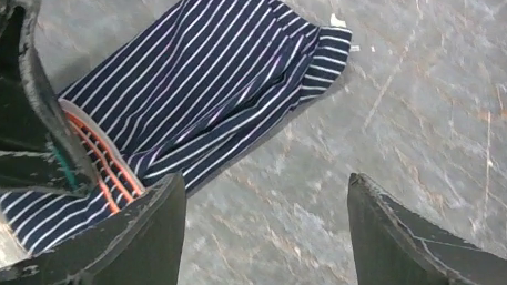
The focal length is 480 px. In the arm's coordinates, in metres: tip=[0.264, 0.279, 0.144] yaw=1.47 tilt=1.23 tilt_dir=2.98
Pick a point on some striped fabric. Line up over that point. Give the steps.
Striped fabric: pixel (186, 94)
Spot straight below the gripper: (228, 235)
Error right in the image ≈ -0.028 m
Error up in the image ≈ 0.078 m
Image right, in the arm's axes = (cos(yaw), sin(yaw)) = (cos(1.47), sin(1.47)) = (0.101, 0.995)
Image up, in the arm's axes = (-sin(yaw), cos(yaw)) = (-0.995, 0.101)
Move = error right * image right + error up * image up = -0.028 * (0.101, 0.995) + 0.078 * (-0.995, 0.101) = (-0.080, -0.020) m
Goal = tip + move = (0.264, 0.279) + (-0.080, -0.020) = (0.184, 0.259) m
Distance to move = sqrt((-0.080)^2 + (-0.020)^2) = 0.082 m
Lined up already (within 0.02 m)? 0.082 >= 0.02, so no
